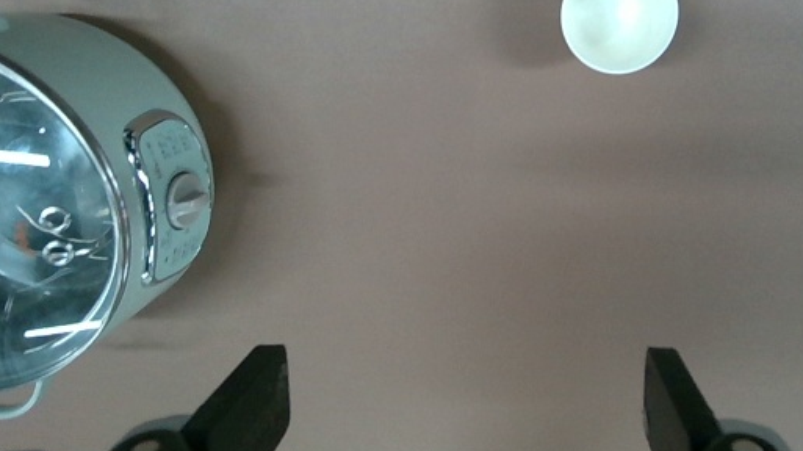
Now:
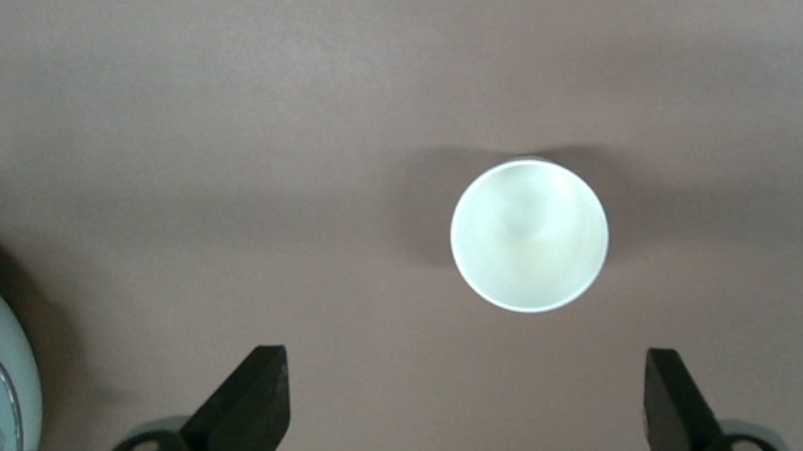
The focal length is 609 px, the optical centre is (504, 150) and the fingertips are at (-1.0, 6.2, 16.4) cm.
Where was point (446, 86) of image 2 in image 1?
out of view
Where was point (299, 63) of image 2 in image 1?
out of view
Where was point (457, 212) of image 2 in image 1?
out of view
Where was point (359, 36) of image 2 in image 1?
out of view
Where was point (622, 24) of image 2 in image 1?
out of view
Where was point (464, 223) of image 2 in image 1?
[569, 6]
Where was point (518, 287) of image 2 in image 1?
[605, 58]
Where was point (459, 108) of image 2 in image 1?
out of view
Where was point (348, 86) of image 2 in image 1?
out of view
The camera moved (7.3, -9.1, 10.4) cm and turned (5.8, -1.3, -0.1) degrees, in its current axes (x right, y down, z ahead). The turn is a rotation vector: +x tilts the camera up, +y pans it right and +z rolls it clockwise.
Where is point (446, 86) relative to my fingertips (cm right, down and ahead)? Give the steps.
Match in image 1: out of view, so can't triangulate
Depth by eye ≈ 37.3 cm
Right of the camera = (x - centre x) * depth / focal length = (446 - 504) * 37.3 / 609 = -3.6 cm
Down from the camera = (y - centre y) * depth / focal length = (86 - 150) * 37.3 / 609 = -3.9 cm
From the fingertips = (right, down, depth) - fingertips = (-3.6, -3.9, 37.3) - (-1.0, 6.2, 16.4) = (-2.6, -10.1, 20.9) cm
Between the fingers? no
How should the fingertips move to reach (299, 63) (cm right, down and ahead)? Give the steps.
Match in image 1: out of view, so can't triangulate
Depth by eye ≈ 37.3 cm
Right of the camera = (x - centre x) * depth / focal length = (299 - 504) * 37.3 / 609 = -12.6 cm
Down from the camera = (y - centre y) * depth / focal length = (63 - 150) * 37.3 / 609 = -5.3 cm
From the fingertips = (right, down, depth) - fingertips = (-12.6, -5.3, 37.3) - (-1.0, 6.2, 16.4) = (-11.6, -11.5, 20.9) cm
Between the fingers? no
